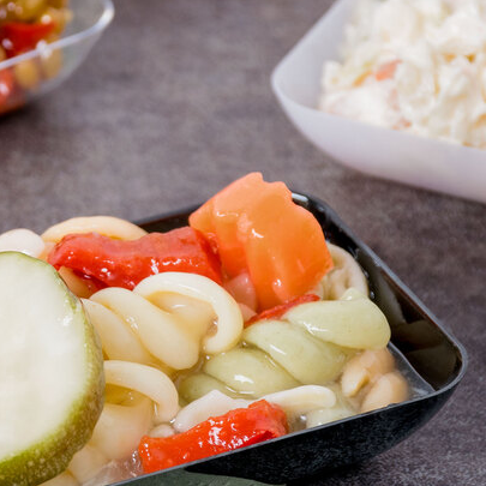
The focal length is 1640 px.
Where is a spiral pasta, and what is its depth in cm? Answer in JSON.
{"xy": [300, 346], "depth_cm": 26.0}
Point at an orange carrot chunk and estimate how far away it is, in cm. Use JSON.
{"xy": [265, 239], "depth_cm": 26.8}
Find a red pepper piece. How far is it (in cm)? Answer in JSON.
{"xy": [136, 257], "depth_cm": 27.1}
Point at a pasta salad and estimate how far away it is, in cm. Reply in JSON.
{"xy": [120, 355], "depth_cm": 25.8}
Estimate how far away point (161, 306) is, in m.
0.268
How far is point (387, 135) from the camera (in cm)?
32.8
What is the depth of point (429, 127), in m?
0.326
